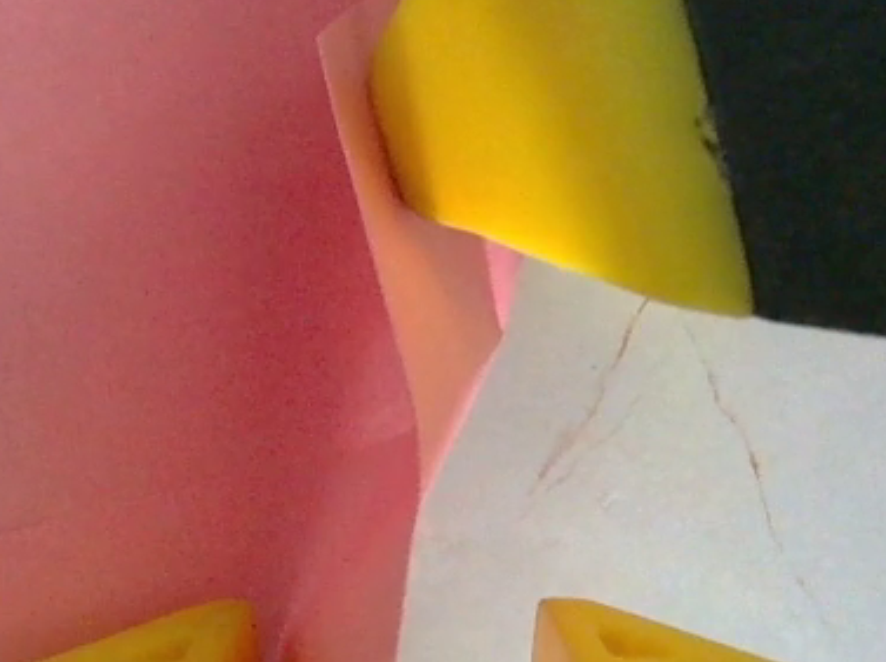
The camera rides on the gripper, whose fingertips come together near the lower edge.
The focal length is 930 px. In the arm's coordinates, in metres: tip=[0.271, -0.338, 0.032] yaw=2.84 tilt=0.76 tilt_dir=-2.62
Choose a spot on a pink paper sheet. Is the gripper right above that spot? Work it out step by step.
Pink paper sheet: at (219, 357)
Going straight down, the gripper lands at: (342, 624)
Gap right in the picture ≈ -0.012 m
Gap up in the picture ≈ 0.030 m
Picture right, in the arm's axes = (cos(yaw), sin(yaw)) = (cos(2.84), sin(2.84)) = (-0.955, 0.297)
Picture up, in the arm's axes = (-sin(yaw), cos(yaw)) = (-0.297, -0.955)
Move = gap right · picture right + gap up · picture up = -0.012 · (-0.955, 0.297) + 0.030 · (-0.297, -0.955) = (0.003, -0.032) m
Target = tip + move = (0.271, -0.338) + (0.003, -0.032) = (0.274, -0.370) m
Length of the move = √(0.003² + (-0.032)²) = 0.032 m
Lined up (within 0.02 m)? 0.032 ≥ 0.02, so no
